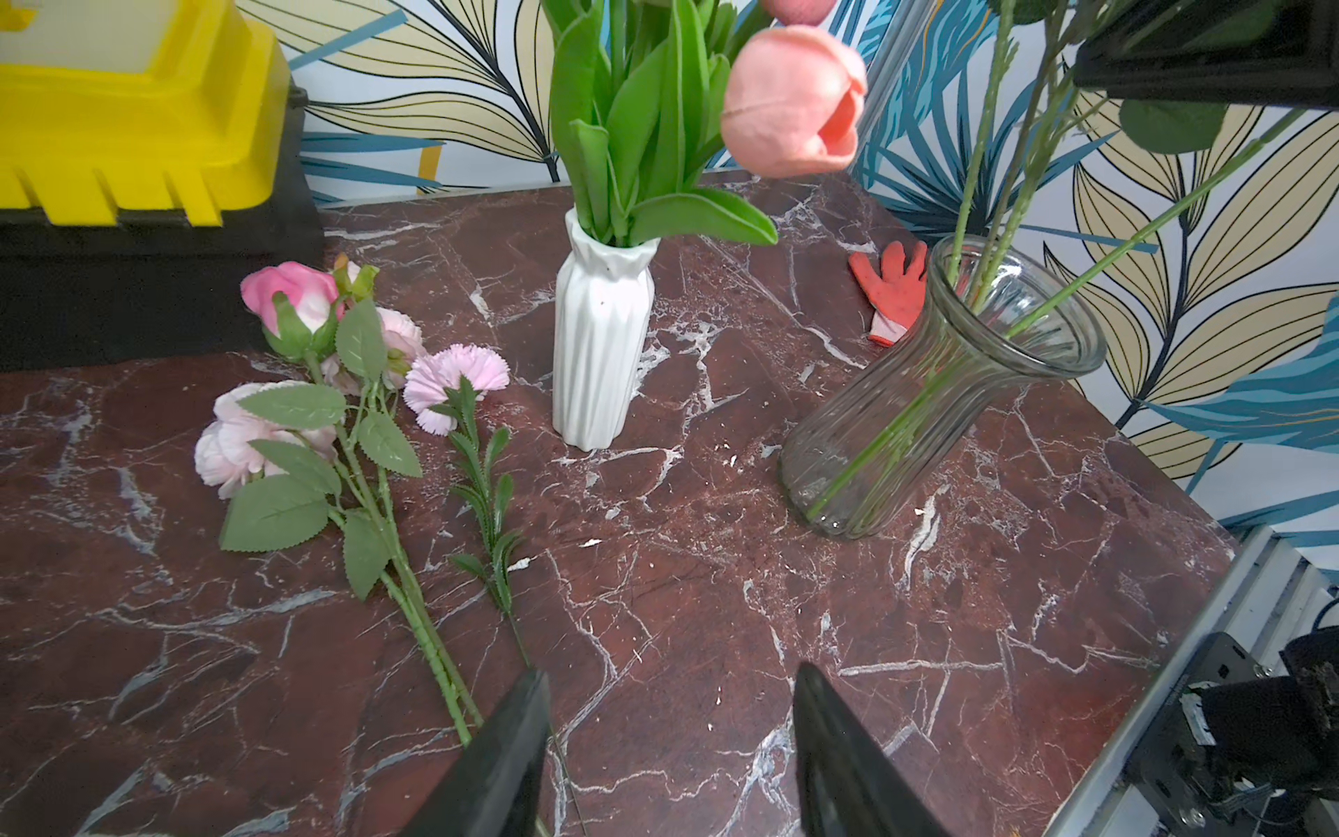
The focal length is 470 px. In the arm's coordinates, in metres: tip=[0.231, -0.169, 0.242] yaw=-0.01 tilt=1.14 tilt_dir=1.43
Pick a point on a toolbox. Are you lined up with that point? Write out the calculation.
Toolbox: at (129, 108)
Going straight down, the gripper lands at: (566, 761)
Offset right in the image ≈ -0.261 m
Offset up in the image ≈ 0.240 m
Image right, in the arm's axes = (cos(yaw), sin(yaw)) = (cos(-0.01), sin(-0.01)) = (1.000, -0.010)
Image up, in the arm's axes = (-sin(yaw), cos(yaw)) = (0.010, 1.000)
Move = offset right × image right + offset up × image up = -0.261 × (1.000, -0.010) + 0.240 × (0.010, 1.000) = (-0.259, 0.243) m
Target = tip + move = (0.231, -0.169) + (-0.259, 0.243) = (-0.028, 0.074) m
Distance to move = √((-0.259)² + 0.243²) = 0.355 m
Lined up (within 0.02 m)? 0.355 ≥ 0.02, so no
